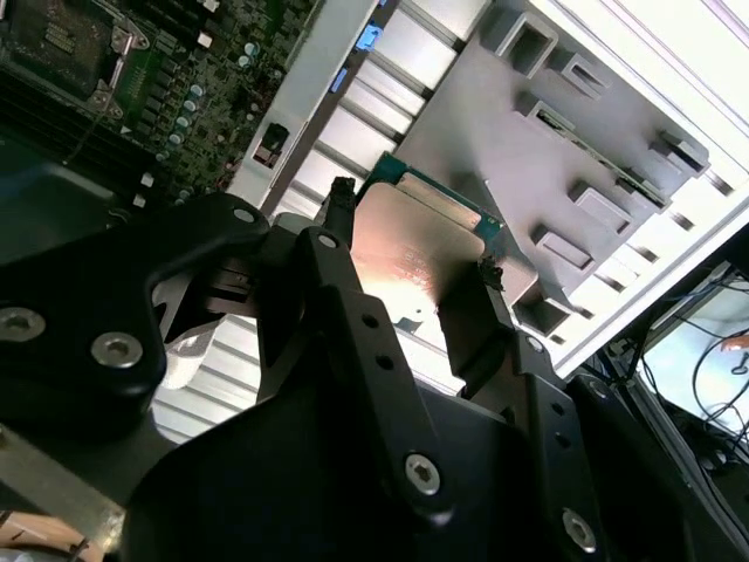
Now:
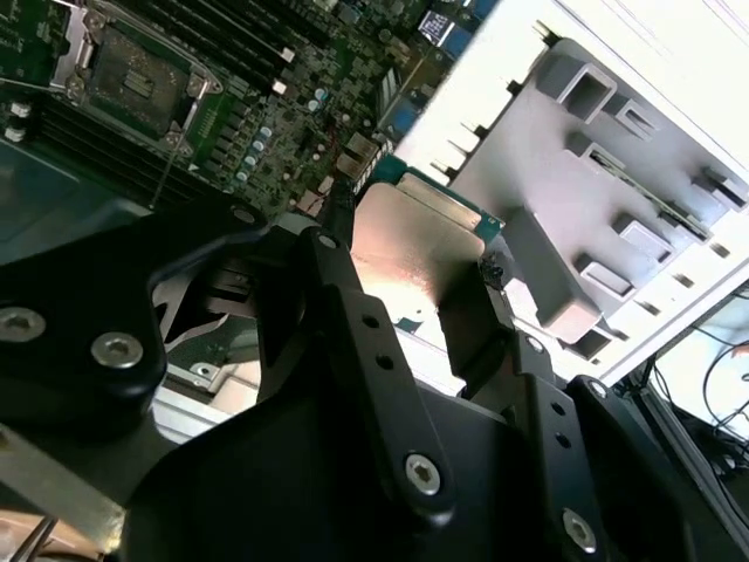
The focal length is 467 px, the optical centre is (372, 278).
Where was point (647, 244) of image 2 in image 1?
[605, 213]
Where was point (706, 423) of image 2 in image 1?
[696, 417]
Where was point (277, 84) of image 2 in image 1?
[202, 37]
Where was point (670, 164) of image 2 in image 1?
[624, 127]
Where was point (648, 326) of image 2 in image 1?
[613, 302]
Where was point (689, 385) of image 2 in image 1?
[678, 379]
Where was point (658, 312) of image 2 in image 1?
[622, 288]
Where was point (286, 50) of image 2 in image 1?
[208, 1]
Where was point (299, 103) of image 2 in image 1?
[230, 60]
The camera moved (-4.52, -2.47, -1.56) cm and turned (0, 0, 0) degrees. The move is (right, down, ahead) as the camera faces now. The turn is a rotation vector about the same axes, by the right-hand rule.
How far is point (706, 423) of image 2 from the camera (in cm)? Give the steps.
In image 1: (696, 417)
Lens distortion: small
Corrected for the turn = (696, 417) rotated by (0, 0, 0) degrees = (696, 417)
Parallax in x = 696 - 706 = -10 px
Pixels from centre = 696 - 372 = 324 px
Depth = (focal length * move right - pixels from centre * move ahead) / parallax = (467 * (-4.52) - 324 * (-1.56)) / (-10) = (-2110.84 - (-505.44)) / (-10) = -1605.4 / (-10) = 160.5 cm
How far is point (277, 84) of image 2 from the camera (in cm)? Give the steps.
In image 1: (202, 37)
Lens distortion: small
Corrected for the turn = (202, 37) rotated by (0, 0, 0) degrees = (202, 37)
Parallax in x = 202 - 277 = -75 px
Pixels from centre = 202 - 372 = -170 px
Depth = (focal length * move right - pixels from centre * move ahead) / parallax = (467 * (-4.52) - (-170) * (-1.56)) / (-75) = (-2110.84 - 265.2) / (-75) = -2376.04 / (-75) = 31.7 cm
